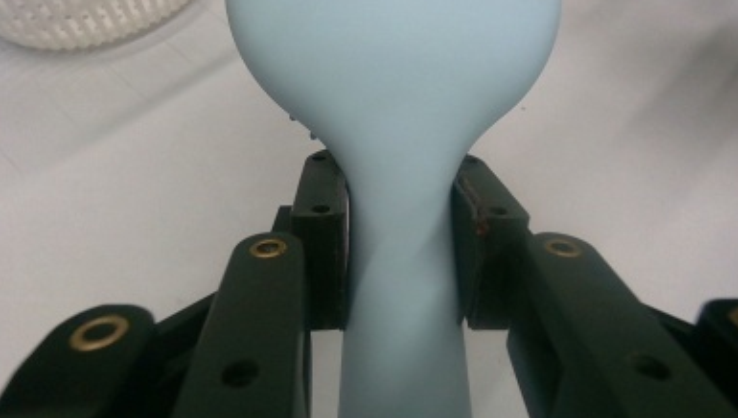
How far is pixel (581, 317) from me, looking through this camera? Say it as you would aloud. six centimetres
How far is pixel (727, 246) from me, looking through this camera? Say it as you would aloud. eighteen centimetres
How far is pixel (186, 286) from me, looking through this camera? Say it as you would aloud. sixteen centimetres
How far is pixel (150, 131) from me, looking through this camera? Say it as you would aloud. nineteen centimetres
